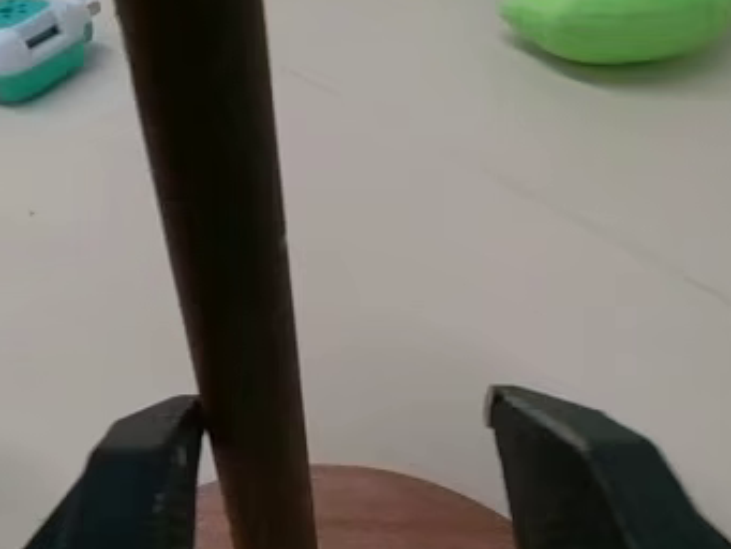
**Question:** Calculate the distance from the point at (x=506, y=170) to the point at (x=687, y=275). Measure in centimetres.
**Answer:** 8.1 cm

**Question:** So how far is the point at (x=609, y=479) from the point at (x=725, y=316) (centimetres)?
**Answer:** 23.2 cm

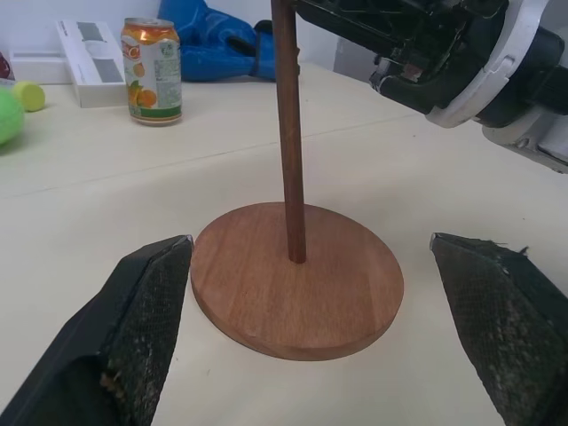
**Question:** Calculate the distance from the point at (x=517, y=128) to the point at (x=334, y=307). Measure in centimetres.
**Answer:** 13.0 cm

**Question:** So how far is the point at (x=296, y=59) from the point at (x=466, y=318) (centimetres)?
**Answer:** 13.0 cm

